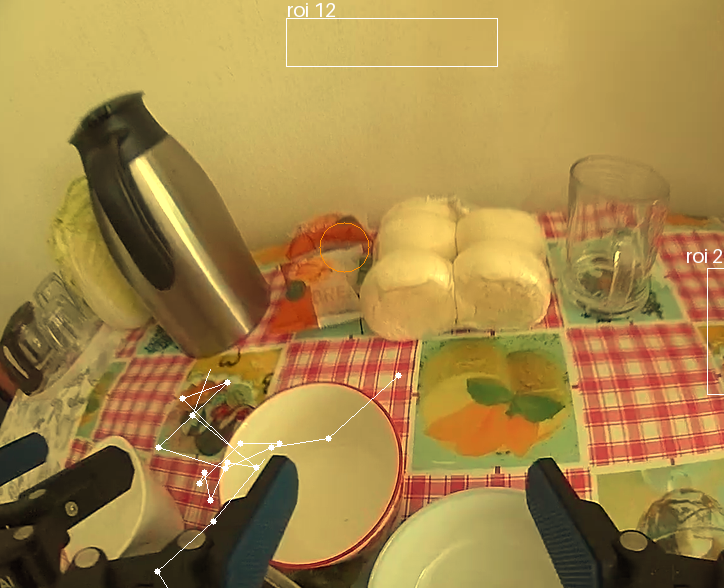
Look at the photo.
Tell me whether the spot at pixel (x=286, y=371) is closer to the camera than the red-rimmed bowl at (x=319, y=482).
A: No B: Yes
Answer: A
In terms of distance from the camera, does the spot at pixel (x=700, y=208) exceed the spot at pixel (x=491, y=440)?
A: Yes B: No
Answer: A
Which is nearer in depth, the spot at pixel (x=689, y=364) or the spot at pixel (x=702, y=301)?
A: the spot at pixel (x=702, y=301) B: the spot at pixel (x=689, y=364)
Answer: B
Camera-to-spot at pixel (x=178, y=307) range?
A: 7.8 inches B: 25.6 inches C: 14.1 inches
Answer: C
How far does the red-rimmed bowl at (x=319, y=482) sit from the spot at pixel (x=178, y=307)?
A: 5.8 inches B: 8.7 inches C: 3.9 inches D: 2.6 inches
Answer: B
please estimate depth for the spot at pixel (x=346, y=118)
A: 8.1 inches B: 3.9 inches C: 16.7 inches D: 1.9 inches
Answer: C
